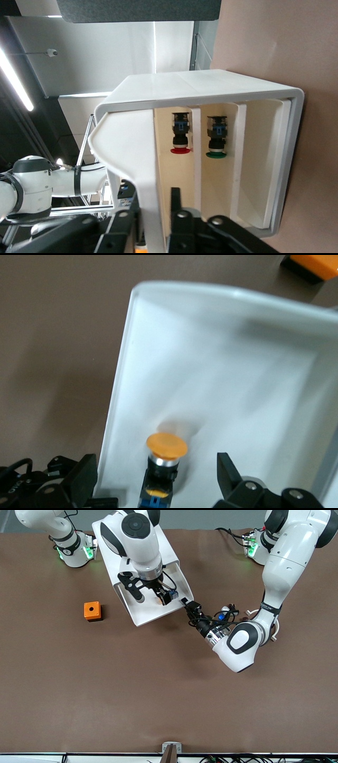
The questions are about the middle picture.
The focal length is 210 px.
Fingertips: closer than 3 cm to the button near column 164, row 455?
no
